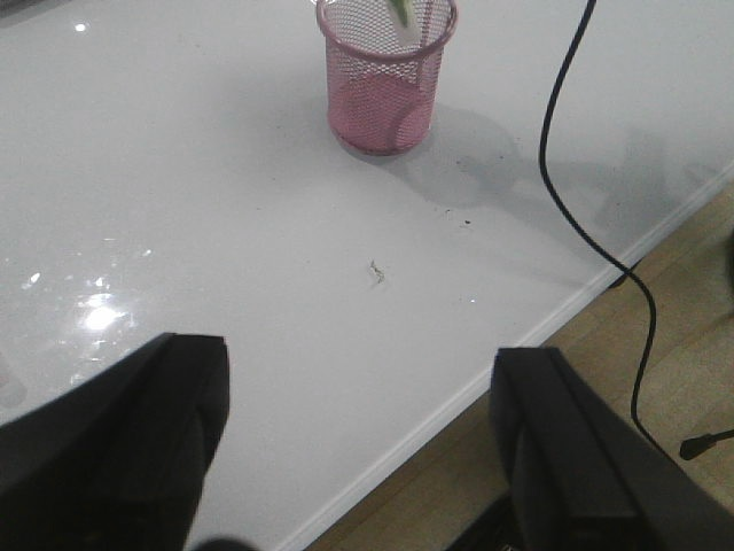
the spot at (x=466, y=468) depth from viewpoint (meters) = 0.988
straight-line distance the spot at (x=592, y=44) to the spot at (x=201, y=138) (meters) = 0.331
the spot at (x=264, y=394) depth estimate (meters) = 0.331
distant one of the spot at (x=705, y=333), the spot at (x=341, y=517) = spot at (x=705, y=333)
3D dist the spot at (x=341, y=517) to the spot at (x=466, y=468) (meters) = 0.749
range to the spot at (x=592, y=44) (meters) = 0.480
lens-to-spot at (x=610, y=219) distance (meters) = 0.396
